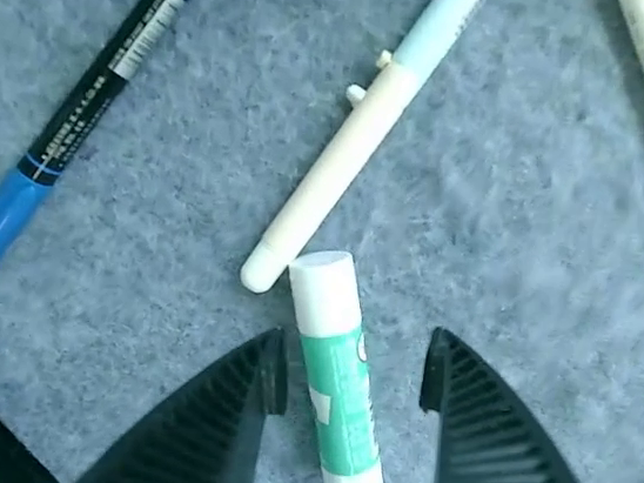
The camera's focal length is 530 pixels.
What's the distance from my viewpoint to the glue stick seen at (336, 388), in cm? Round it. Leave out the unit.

16

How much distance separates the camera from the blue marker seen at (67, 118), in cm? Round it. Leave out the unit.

15

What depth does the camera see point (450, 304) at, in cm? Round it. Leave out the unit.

17

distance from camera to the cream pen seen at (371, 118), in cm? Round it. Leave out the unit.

15

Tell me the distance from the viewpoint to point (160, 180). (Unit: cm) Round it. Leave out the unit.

17

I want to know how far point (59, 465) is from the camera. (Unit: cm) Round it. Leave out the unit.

19

